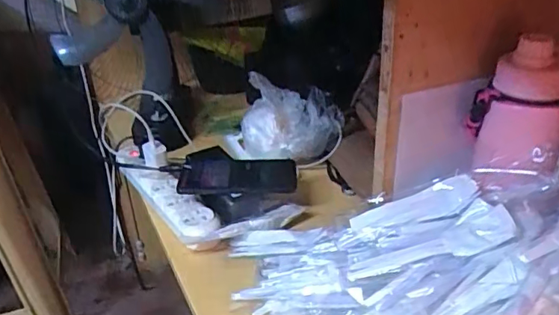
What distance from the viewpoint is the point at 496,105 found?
492mm

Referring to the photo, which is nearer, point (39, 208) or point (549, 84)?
point (549, 84)

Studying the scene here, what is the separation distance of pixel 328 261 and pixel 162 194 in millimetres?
286

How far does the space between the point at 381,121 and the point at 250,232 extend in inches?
8.91

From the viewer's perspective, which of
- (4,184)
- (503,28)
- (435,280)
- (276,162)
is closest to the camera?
(435,280)

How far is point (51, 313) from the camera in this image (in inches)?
44.09

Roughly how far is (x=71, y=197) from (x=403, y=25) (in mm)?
1295

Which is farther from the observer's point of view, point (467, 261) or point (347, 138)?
point (347, 138)

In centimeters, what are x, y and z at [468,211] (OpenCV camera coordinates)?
(18.1, 5.2, 48.9)

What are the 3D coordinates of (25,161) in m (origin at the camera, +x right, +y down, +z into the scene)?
(-0.616, 0.011, 1.204)

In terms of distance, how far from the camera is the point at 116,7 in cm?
85.1

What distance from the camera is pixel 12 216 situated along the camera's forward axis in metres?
1.00

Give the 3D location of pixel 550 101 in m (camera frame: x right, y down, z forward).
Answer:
(0.252, -0.052, 0.478)

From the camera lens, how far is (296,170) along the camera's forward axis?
29.58 inches

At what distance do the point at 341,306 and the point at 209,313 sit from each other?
0.507 ft

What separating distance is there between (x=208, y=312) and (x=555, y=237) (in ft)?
1.15

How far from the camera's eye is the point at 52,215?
1.32 meters

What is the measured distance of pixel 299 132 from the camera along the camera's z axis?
78.2cm

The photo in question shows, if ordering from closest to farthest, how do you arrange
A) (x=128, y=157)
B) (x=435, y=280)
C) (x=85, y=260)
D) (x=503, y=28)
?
(x=435, y=280)
(x=503, y=28)
(x=128, y=157)
(x=85, y=260)

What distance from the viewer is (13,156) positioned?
117.6cm

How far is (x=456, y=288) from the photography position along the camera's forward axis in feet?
1.43

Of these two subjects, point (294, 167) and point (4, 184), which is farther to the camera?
point (4, 184)

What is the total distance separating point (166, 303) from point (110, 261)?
289 millimetres
